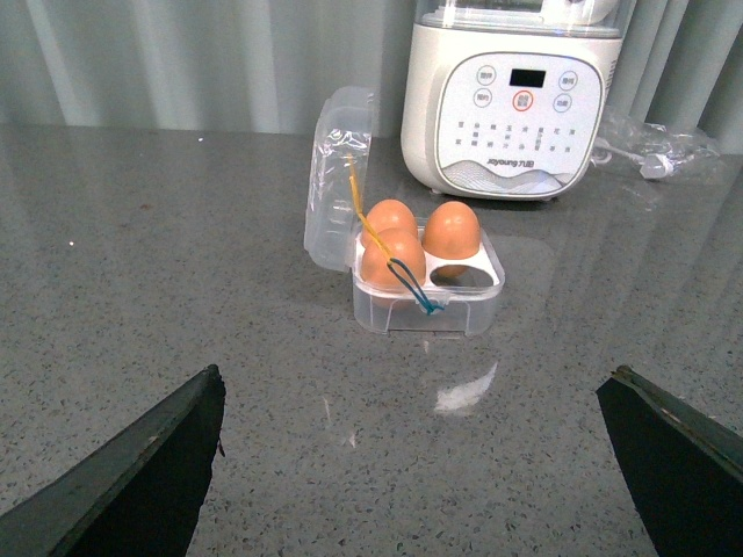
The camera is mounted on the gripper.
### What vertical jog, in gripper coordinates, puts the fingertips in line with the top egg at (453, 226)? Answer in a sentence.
The up/down offset of the top egg at (453, 226) from the tool axis, in gripper coordinates, is 59 mm down.

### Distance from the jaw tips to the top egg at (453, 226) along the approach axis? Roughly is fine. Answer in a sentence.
The approach-axis offset between the TCP and the top egg at (453, 226) is 227 mm.

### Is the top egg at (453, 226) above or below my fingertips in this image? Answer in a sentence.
The top egg at (453, 226) appears above the fingertips in the image.

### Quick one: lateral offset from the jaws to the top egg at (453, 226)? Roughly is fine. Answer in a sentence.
The side-to-side move that centers the gripper on the top egg at (453, 226) is 50 mm to the right.

